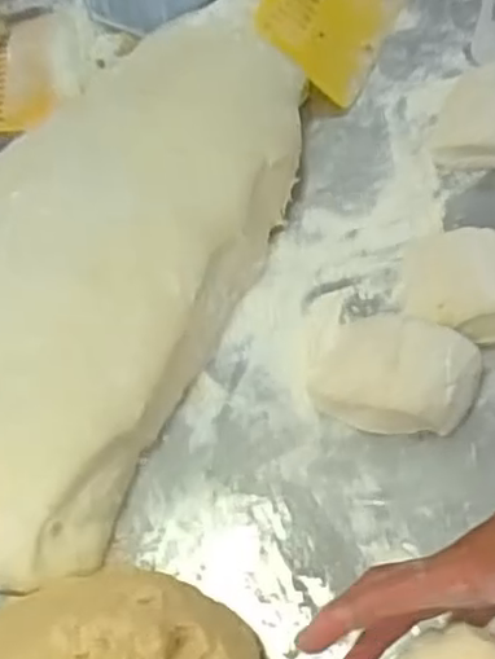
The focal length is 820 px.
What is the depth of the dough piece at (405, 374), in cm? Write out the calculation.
Opposite edges: (306, 380), (482, 378)
Physical size ≈ 13.4 cm
Size in the image = sqrt((482 - 306)^2 + (380 - 378)^2) = 176 px
Depth = focal length * physical size / size in the image = 820 * 13.4 / 176 = 62.4 cm
